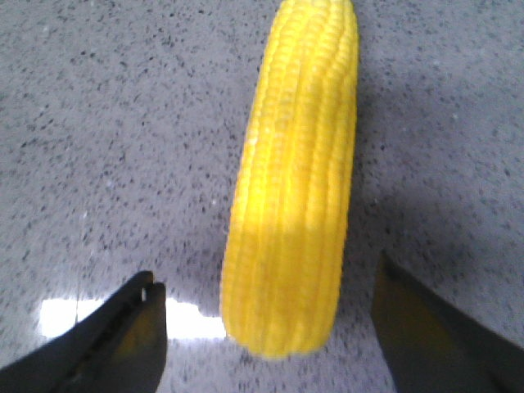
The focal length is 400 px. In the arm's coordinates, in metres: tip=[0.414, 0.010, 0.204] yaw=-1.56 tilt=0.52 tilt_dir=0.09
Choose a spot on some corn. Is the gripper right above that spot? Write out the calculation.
Corn: at (288, 224)
Spot straight below the gripper: (274, 285)
Offset right in the image ≈ 0.006 m
Offset up in the image ≈ 0.024 m
Image right, in the arm's axes = (cos(yaw), sin(yaw)) = (cos(-1.56), sin(-1.56)) = (0.011, -1.000)
Image up, in the arm's axes = (-sin(yaw), cos(yaw)) = (1.000, 0.011)
Move = offset right * image right + offset up * image up = 0.006 * (0.011, -1.000) + 0.024 * (1.000, 0.011) = (0.024, -0.006) m
New position = tip + move = (0.414, 0.010) + (0.024, -0.006) = (0.438, 0.004) m
Distance to move = sqrt(0.024^2 + (-0.006)^2) = 0.025 m
Lined up (within 0.02 m)? 0.025 >= 0.02, so no
